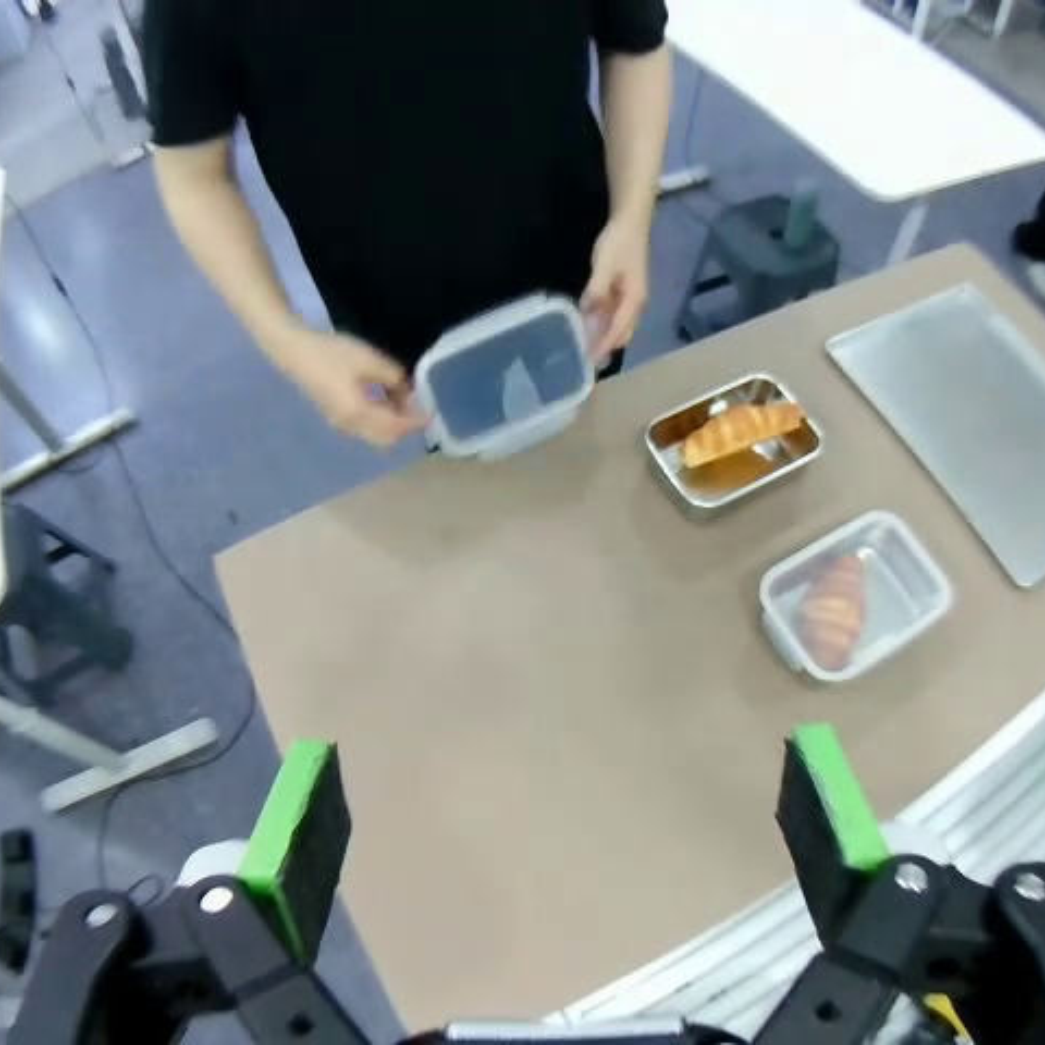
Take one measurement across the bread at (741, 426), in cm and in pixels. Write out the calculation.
Actual span: about 14.1 cm
Opposite edges: (683, 450), (796, 405)
Span in pixels = sqrt((796 - 683)^2 + (450 - 405)^2) = 122 px
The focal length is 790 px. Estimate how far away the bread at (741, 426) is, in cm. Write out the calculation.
Distance from the camera = focal length * actual span / span in pixels = 790 * 14.1 / 122 = 91.3 cm
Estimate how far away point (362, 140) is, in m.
0.656
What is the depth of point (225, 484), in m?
1.916
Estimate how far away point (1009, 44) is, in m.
3.200
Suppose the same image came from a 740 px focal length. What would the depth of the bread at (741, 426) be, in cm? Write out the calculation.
Distance from the camera = focal length * actual span / span in pixels = 740 * 14.1 / 122 = 85.5 cm
